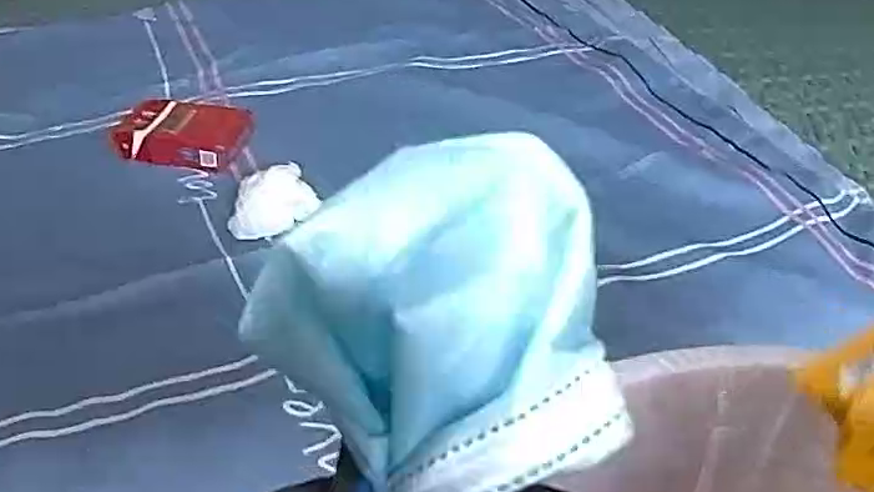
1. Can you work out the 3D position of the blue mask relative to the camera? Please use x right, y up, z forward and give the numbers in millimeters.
(2, -8, 96)
